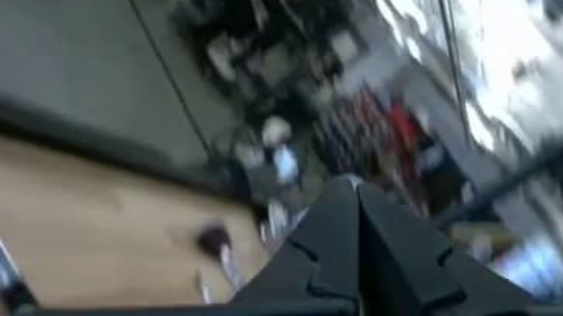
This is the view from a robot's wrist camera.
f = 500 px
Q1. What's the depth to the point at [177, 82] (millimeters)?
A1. 2902 millimeters

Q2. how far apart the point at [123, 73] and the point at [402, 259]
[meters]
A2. 2.552 meters

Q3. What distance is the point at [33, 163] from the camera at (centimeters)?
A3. 33.2 centimeters

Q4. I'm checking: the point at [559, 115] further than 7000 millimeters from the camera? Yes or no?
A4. no

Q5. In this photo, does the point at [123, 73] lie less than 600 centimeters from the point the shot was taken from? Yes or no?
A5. yes

